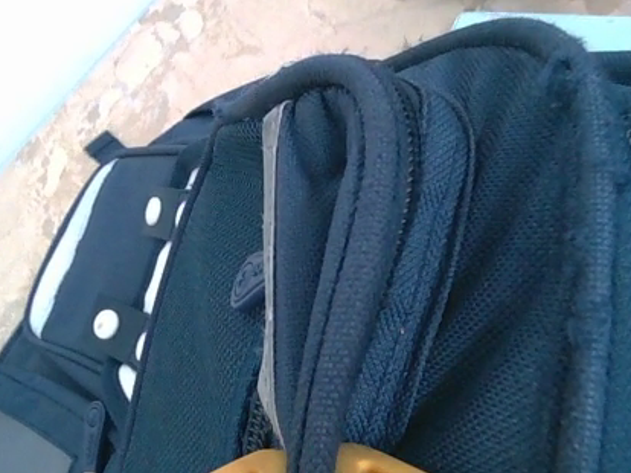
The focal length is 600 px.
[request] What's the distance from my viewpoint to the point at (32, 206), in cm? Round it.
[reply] Around 48 cm.
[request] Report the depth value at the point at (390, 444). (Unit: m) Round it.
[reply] Looks like 0.10 m.
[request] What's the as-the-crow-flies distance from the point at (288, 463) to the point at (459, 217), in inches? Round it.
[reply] Approximately 2 in.
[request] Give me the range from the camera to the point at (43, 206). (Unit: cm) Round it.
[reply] 47 cm, roughly.
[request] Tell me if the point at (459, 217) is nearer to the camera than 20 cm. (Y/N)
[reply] Y.
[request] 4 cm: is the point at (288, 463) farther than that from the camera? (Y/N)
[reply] Y.
